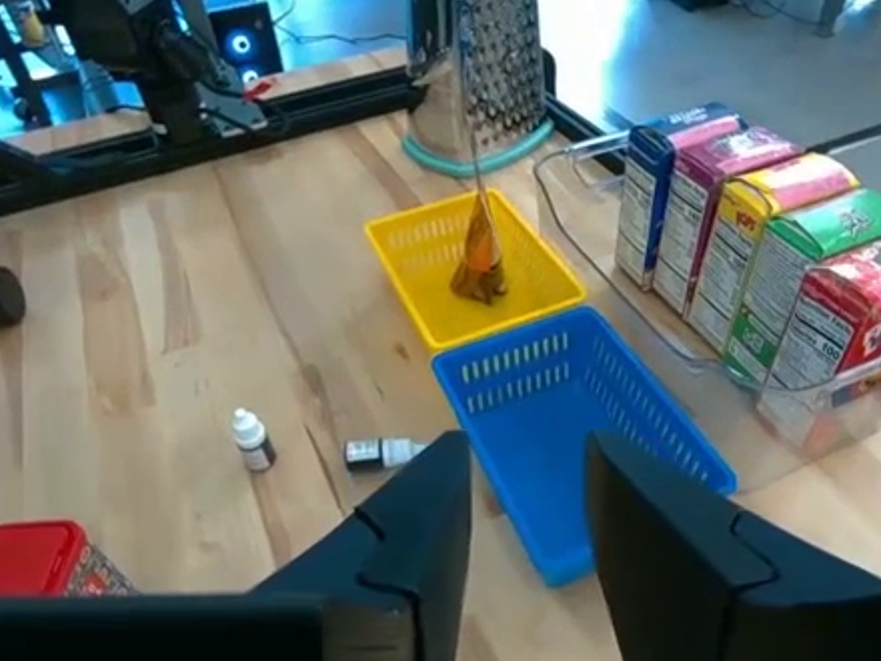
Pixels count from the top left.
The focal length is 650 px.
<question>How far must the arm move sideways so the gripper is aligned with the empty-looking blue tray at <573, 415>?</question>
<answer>With respect to the gripper tips, the lateral displacement of the empty-looking blue tray at <573, 415> is 0.051 m to the right.</answer>
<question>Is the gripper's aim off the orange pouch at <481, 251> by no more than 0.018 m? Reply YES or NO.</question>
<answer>NO</answer>
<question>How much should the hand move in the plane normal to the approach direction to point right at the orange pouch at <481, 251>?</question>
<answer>The in-plane displacement from the gripper axis to the orange pouch at <481, 251> amounts to 0.009 m to the left and 0.041 m down.</answer>
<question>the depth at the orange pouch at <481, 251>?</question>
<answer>In this image, the depth of the orange pouch at <481, 251> is roughly 0.480 m.</answer>
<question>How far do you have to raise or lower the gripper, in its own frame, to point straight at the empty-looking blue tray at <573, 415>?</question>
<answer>In the tool frame, the vertical correction needed to align with the empty-looking blue tray at <573, 415> is 0.131 m down.</answer>
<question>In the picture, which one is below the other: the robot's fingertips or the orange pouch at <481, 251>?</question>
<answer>In the picture, the robot's fingertips are below the orange pouch at <481, 251>.</answer>
